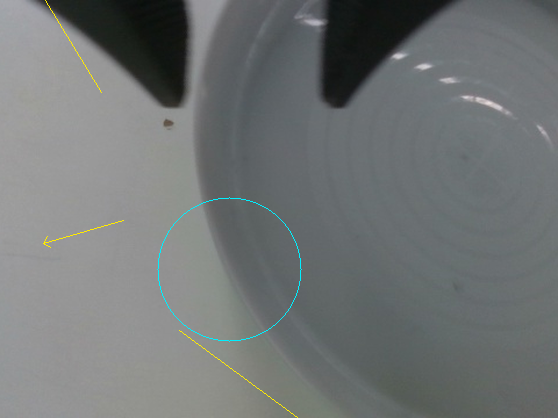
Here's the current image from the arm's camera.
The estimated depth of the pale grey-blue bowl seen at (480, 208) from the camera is 17.0 centimetres.
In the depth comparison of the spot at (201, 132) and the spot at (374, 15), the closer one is the spot at (374, 15).
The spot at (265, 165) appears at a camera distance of 16.4 centimetres.
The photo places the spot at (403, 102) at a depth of 17.5 centimetres.
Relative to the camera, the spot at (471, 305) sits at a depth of 16.2 centimetres.
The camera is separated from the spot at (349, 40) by 8.7 centimetres.
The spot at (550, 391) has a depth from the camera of 16.0 centimetres.
